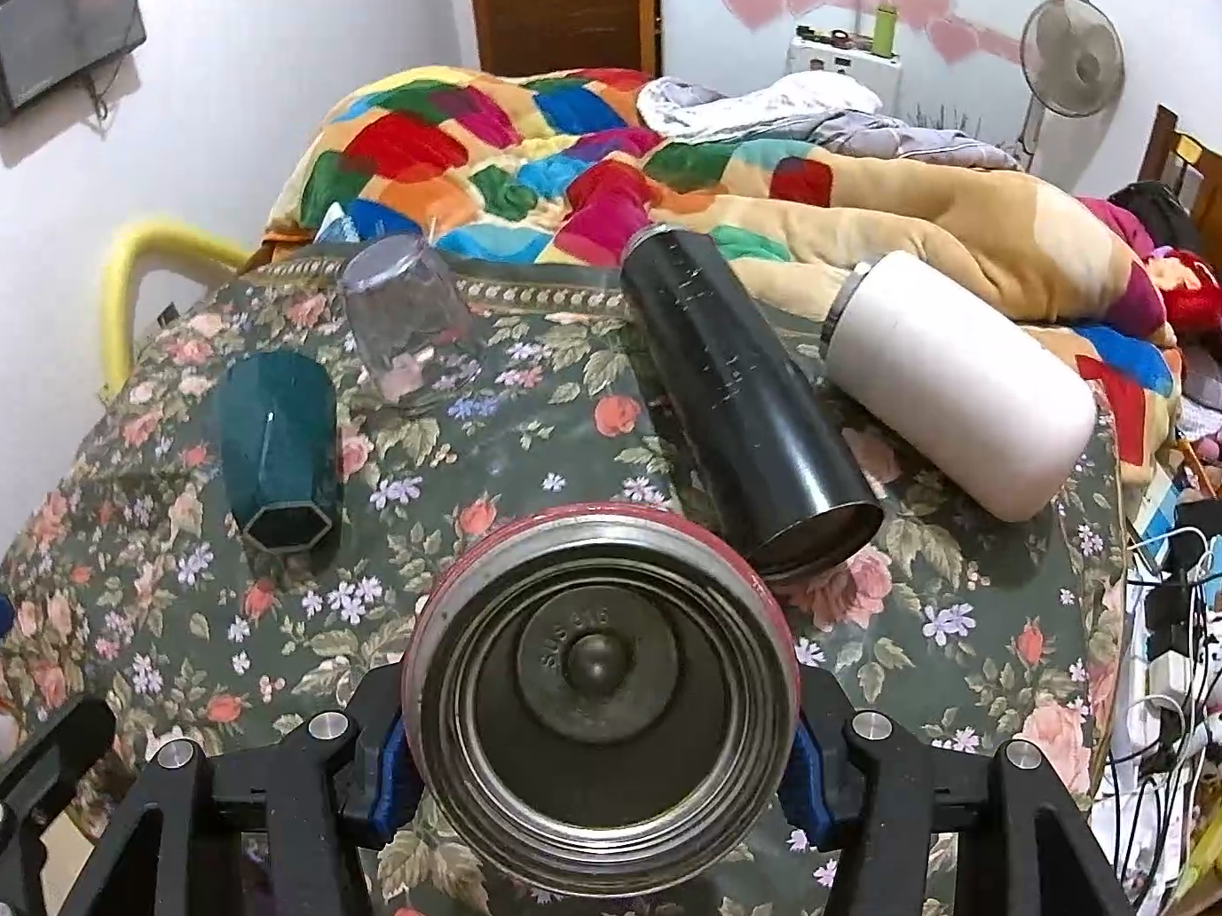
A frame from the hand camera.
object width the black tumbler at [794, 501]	56mm
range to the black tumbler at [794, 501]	181mm
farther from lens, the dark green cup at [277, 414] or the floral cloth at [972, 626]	the dark green cup
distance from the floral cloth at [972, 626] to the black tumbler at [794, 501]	118mm
